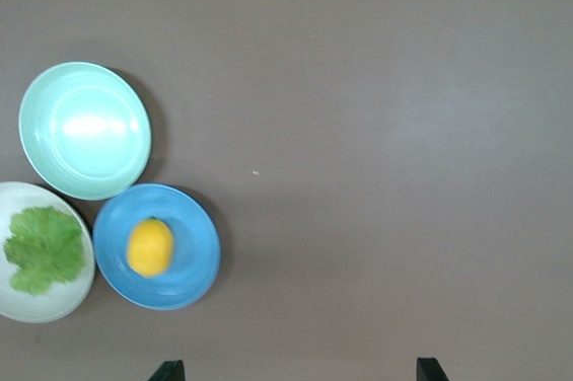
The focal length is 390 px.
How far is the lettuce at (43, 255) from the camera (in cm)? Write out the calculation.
Actual size ≈ 13.4 cm
Opposite edges: (40, 208), (46, 290)
Size in pixels = sqrt((46 - 40)^2 + (290 - 208)^2) = 82 px
Distance = focal length * actual size / size in pixels = 390 * 13.4 / 82 = 63.7 cm
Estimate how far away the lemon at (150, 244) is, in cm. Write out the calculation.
Actual size ≈ 8.6 cm
Opposite edges: (145, 277), (155, 219)
Size in pixels = sqrt((155 - 145)^2 + (277 - 219)^2) = 59 px
Distance = focal length * actual size / size in pixels = 390 * 8.6 / 59 = 56.8 cm
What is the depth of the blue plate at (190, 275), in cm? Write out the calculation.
Actual size ≈ 19.5 cm
Opposite edges: (94, 246), (219, 246)
Size in pixels = 219 - 94 = 125 px
Distance = focal length * actual size / size in pixels = 390 * 19.5 / 125 = 60.8 cm
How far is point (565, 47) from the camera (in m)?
0.536
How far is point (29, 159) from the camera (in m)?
0.571
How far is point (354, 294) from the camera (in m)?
0.620
